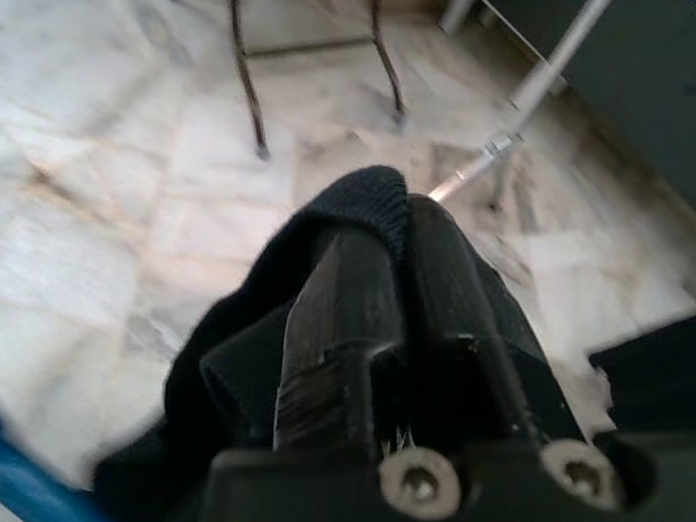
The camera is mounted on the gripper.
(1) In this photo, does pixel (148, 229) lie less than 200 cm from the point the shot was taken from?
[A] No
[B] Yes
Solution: B
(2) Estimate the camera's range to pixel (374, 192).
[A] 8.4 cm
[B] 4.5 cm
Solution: A
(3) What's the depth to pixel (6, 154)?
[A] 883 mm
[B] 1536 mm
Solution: A
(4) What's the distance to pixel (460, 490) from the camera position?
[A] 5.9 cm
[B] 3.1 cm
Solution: A
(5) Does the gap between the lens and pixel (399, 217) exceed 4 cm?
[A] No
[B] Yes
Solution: B
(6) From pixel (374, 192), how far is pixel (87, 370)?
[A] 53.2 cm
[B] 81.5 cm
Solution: B
